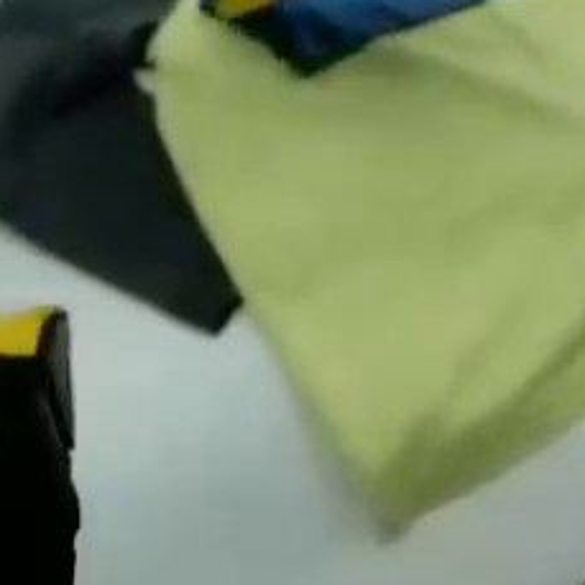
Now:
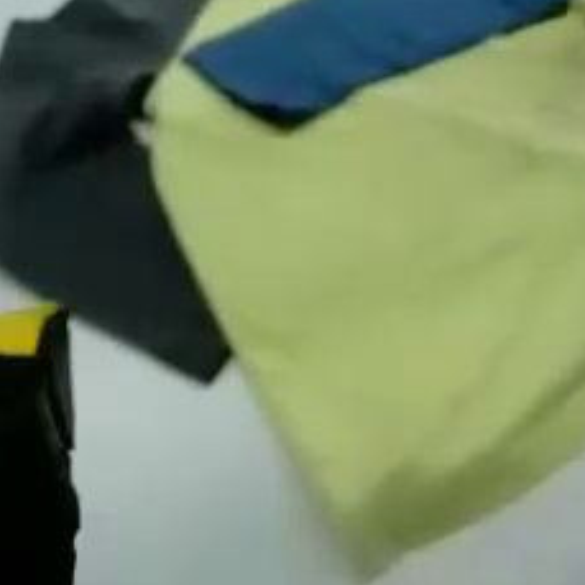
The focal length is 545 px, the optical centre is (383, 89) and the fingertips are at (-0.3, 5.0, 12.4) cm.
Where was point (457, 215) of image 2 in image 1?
[465, 168]
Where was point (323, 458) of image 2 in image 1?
[339, 411]
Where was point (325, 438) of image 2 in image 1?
[340, 390]
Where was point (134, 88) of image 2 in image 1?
[135, 37]
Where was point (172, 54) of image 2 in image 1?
[173, 5]
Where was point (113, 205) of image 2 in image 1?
[115, 153]
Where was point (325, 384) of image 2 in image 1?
[338, 335]
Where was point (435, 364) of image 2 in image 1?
[449, 313]
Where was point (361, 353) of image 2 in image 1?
[374, 302]
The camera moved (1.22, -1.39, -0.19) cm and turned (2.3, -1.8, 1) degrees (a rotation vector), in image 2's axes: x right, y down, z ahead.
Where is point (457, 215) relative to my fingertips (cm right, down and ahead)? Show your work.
In image 1: (465, 168)
Lens distortion: small
Corrected for the turn = (465, 168) rotated by (-2.3, 1.8, -1) degrees = (485, 189)
Parallax in x = 485 − 457 = 28 px
Pixels from centre = 485 − 383 = 102 px
Depth = (focal length × move right − pixels from centre × move ahead) / parallax = (545 × 1.22 − 102 × (-0.19)) / 28 = (664.9 − (-19.38)) / 28 = 684.28 / 28 = 24.4 cm
Right of the camera ≈ 3.4 cm
Down from the camera ≈ 5.8 cm
Offset = (right, down, depth) − fingertips = (3.4, 5.8, 24.4) − (-0.3, 5.0, 12.4) = (3.7, 0.8, 12.0) cm
Would the fingertips close on that exact spot? no
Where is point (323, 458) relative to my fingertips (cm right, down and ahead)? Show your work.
In image 1: (339, 411)
Lens distortion: too large to triangulate
Estimated depth ≈ 15.5 cm
Right of the camera ≈ -2.1 cm
Down from the camera ≈ 12.7 cm
Offset = (right, down, depth) − fingertips = (-2.1, 12.7, 15.5) − (-0.3, 5.0, 12.4) = (-1.8, 7.7, 3.1) cm
Would the fingertips close on that exact spot? no
